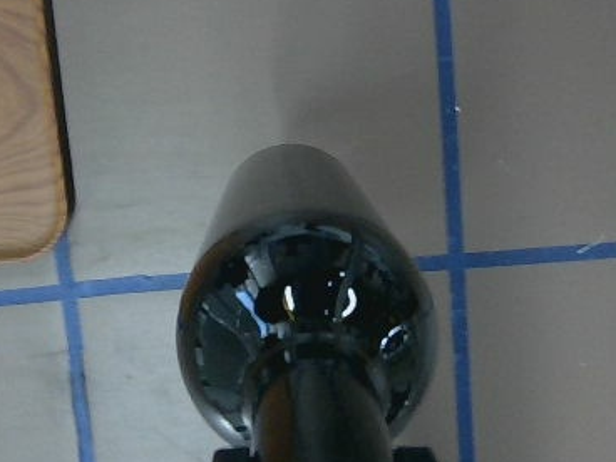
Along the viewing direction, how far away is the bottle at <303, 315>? roughly 191 millimeters
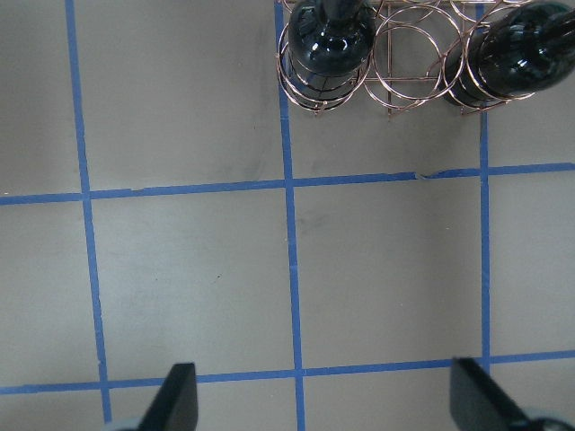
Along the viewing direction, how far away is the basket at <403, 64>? roughly 491 millimeters
